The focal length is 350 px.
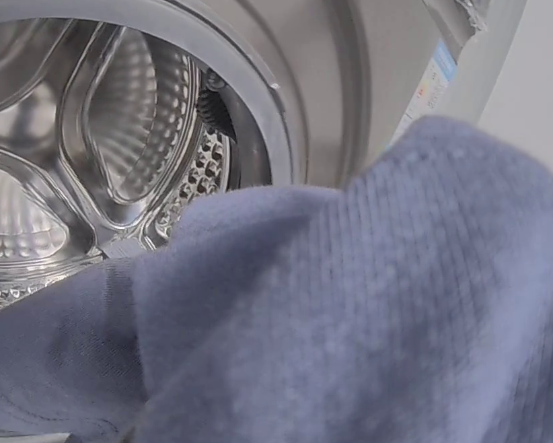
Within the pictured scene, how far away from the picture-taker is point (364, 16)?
19.5cm

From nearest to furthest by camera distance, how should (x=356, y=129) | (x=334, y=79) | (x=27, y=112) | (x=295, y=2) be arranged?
(x=295, y=2)
(x=334, y=79)
(x=356, y=129)
(x=27, y=112)

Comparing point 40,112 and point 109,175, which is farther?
point 109,175

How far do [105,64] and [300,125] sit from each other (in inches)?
11.50

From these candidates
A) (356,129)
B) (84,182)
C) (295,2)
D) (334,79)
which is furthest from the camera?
(84,182)

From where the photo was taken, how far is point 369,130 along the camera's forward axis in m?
0.268

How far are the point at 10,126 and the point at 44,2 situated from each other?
33.0 cm

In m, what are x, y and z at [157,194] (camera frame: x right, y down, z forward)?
(-0.188, -0.043, 0.533)

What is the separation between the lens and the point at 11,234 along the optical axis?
0.385m

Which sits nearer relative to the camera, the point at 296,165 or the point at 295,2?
the point at 295,2

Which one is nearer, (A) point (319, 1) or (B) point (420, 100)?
(A) point (319, 1)

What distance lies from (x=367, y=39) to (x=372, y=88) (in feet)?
0.132

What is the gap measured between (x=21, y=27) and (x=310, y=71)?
313mm

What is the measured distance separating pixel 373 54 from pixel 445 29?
0.328 ft

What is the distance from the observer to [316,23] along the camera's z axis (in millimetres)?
182

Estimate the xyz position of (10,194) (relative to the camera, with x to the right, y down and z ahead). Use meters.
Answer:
(-0.343, -0.031, 0.373)

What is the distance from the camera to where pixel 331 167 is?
271 mm

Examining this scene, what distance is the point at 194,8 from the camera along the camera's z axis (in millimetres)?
133

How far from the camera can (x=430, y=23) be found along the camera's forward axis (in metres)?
0.241

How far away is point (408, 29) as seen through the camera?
228 millimetres

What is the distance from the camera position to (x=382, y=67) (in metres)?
0.234

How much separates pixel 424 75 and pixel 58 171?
432mm

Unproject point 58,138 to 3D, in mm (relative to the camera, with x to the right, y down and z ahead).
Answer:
(-267, -101, 370)
